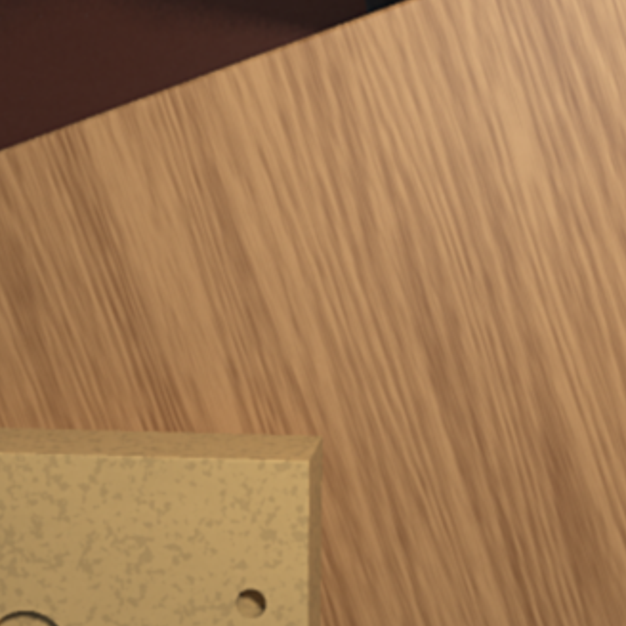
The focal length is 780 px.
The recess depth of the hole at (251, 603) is 1 cm.
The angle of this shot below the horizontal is 82 deg.
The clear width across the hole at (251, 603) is 1 cm.
